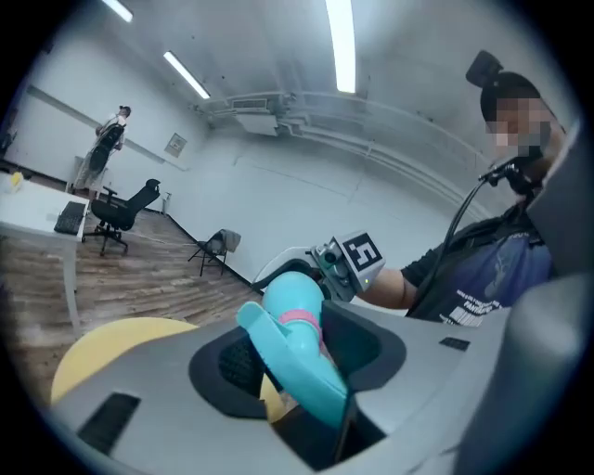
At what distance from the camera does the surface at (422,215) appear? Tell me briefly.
7 ft from the camera.

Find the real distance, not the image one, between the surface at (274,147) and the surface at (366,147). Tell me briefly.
About 7 ft, straight-line.

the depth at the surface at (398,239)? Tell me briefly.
About 7 ft from the camera.

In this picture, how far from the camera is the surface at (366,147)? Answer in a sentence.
Its depth is about 6 ft.

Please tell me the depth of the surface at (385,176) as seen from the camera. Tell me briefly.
Close to 8 ft.

